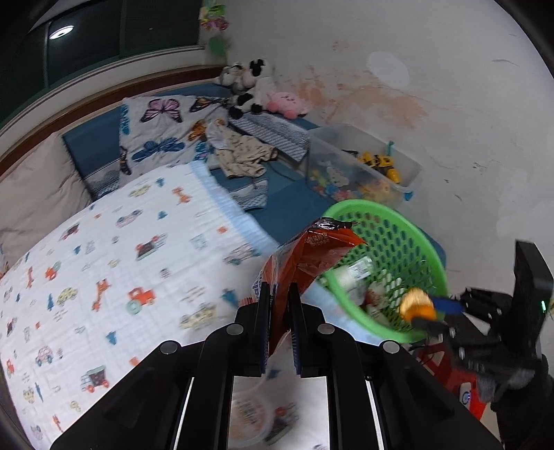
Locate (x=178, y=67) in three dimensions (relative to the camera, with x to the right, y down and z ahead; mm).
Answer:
(-813, -1397, 1214)

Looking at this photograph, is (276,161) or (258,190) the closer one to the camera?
(258,190)

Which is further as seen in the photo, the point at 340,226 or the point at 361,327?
the point at 361,327

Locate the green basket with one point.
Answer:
(426, 245)

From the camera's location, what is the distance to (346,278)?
0.388 metres

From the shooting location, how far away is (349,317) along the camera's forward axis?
241mm

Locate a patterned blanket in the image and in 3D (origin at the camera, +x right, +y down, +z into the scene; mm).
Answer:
[121,260], at (-230, 37, 254)

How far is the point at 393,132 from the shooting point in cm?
74.2

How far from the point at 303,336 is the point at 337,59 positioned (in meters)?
1.105

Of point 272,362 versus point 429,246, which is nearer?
point 272,362

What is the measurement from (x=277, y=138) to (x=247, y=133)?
0.673 feet

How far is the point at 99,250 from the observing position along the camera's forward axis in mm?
257

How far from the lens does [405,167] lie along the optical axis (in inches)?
29.28

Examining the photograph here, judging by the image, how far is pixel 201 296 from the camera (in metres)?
0.242

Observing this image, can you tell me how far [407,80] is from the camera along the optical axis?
55.6 centimetres

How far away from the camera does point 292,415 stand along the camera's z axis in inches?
6.40

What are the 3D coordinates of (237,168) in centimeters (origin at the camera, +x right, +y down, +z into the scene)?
(-17.3, -30.0, 91.4)

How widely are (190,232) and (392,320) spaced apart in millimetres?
429

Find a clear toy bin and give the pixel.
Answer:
(409, 166)

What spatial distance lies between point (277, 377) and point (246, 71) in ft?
4.274
